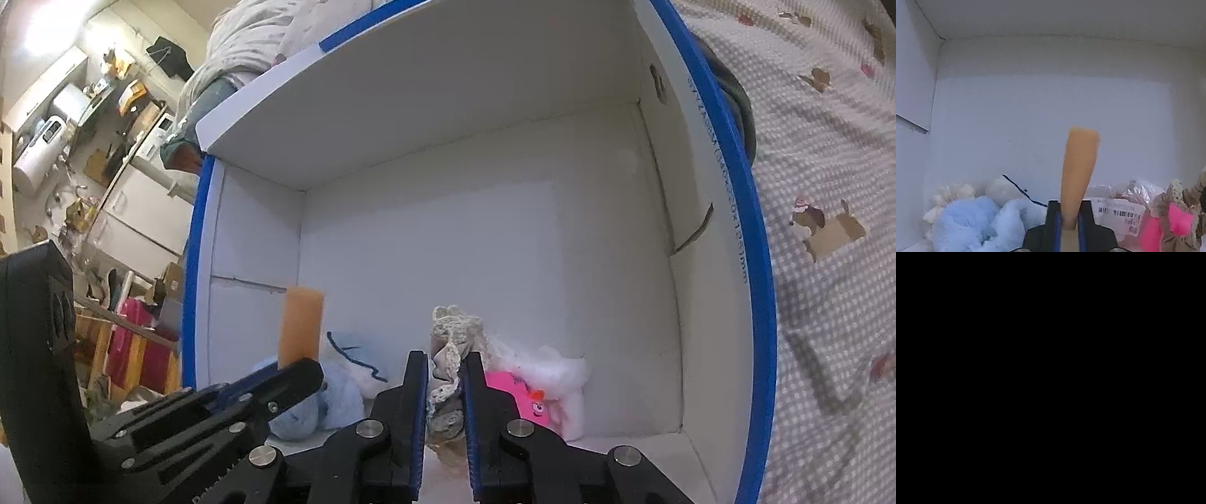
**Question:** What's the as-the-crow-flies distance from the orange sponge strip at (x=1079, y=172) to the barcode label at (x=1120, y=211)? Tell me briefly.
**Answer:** My estimate is 109 millimetres.

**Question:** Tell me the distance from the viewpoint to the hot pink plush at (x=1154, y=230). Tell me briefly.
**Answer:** Maybe 162 millimetres.

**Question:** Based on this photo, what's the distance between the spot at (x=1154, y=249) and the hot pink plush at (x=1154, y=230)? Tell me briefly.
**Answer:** approx 18 millimetres

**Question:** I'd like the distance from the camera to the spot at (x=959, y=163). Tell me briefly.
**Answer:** Depth: 218 millimetres.

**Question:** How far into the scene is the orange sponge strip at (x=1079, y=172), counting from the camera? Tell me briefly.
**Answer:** It's about 114 millimetres away.

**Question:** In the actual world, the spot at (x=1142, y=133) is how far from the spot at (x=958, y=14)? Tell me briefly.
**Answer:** They're about 218 millimetres apart.

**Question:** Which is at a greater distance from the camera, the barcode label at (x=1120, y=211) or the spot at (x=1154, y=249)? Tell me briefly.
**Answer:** It would be the barcode label at (x=1120, y=211).

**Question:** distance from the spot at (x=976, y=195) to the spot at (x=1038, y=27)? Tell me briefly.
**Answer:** My estimate is 177 millimetres.

